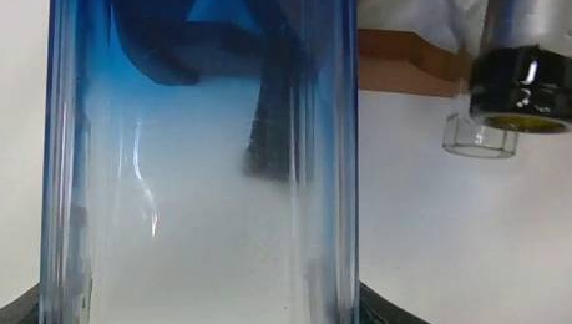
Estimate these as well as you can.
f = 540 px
Hey, which is nearer the camera, pixel <393, 74> or the bottle at <200, 219>? Tell me briefly.
Looks like the bottle at <200, 219>.
Hey, which is nearer the camera, pixel <505, 193> or pixel <315, 49>? Tell me briefly.
Looks like pixel <315, 49>.
Hey, which is nearer the camera, pixel <259, 106> or pixel <519, 180>? Tell me briefly.
Looks like pixel <259, 106>.
Hey, which is nearer the camera, pixel <176, 80> or pixel <505, 290>? Tell me briefly.
Looks like pixel <176, 80>.
Could you work out the distance between the bottle at <200, 219> and pixel <505, 290>? Roughly is fine. Tell me briefly.
About 216 millimetres.
In the actual world, pixel <393, 74> is how far from pixel <505, 193>? Roughly is fine. Tell me briefly.
About 79 millimetres, straight-line.
Estimate the distance that separates pixel <315, 49> and pixel <519, 180>. Roughly is fine. Tell me briefly.
About 207 millimetres, straight-line.
